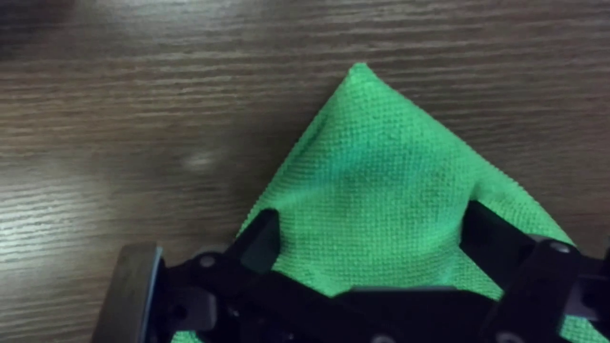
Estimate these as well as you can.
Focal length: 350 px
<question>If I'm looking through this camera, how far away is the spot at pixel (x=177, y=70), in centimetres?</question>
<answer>The range from the camera to the spot at pixel (x=177, y=70) is 12.8 centimetres.</answer>
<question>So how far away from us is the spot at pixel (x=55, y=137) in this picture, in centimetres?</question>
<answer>The spot at pixel (x=55, y=137) is at a depth of 13.3 centimetres.</answer>
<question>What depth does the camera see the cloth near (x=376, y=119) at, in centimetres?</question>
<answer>The distance from the camera to the cloth near (x=376, y=119) is 12.9 centimetres.</answer>
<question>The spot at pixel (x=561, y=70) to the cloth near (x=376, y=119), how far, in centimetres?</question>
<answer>A straight line from the spot at pixel (x=561, y=70) to the cloth near (x=376, y=119) would be 7.7 centimetres long.</answer>
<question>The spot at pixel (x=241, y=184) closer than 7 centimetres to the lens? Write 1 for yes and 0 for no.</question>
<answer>0</answer>
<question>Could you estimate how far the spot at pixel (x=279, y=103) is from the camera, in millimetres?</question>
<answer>From where the picture was taken, the spot at pixel (x=279, y=103) is about 134 millimetres away.</answer>
